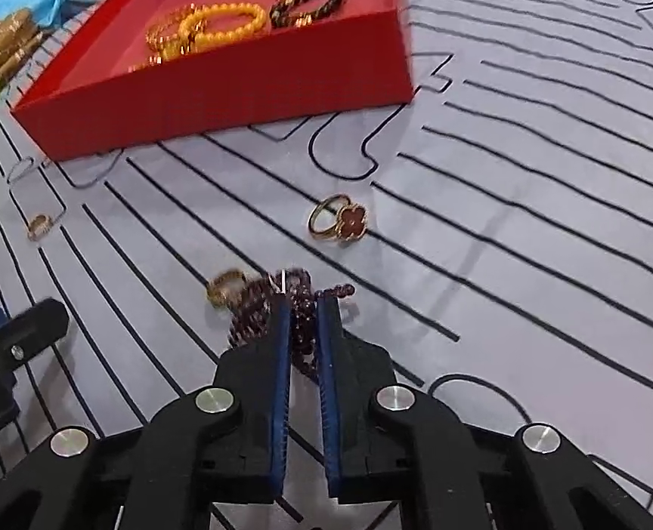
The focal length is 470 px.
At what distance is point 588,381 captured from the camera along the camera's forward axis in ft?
0.41

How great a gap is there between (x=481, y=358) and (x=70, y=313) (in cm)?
17.7

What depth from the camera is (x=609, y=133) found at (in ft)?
0.55

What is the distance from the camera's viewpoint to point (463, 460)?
68 millimetres

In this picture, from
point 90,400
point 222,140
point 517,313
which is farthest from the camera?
point 222,140

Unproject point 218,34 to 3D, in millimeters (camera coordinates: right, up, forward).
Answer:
(-73, 153, 280)

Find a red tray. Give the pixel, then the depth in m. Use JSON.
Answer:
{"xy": [227, 90], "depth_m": 0.209}

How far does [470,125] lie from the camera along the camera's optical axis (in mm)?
190

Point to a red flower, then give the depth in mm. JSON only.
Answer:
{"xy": [346, 221], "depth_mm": 174}

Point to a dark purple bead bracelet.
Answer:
(261,309)

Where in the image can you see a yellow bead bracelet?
(224, 26)

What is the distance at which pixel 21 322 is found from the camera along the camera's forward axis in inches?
6.19

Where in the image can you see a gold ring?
(225,287)

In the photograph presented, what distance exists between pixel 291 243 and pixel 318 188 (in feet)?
0.09

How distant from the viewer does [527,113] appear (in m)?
0.18

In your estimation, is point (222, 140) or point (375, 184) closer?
point (375, 184)

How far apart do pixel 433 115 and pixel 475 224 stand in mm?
63

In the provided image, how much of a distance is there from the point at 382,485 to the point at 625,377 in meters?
0.09

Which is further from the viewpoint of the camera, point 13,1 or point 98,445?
point 13,1

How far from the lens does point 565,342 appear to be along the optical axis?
13.2 centimetres

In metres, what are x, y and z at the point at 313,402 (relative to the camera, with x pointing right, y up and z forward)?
(-0.004, -0.045, 0.148)

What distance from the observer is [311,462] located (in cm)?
13.6
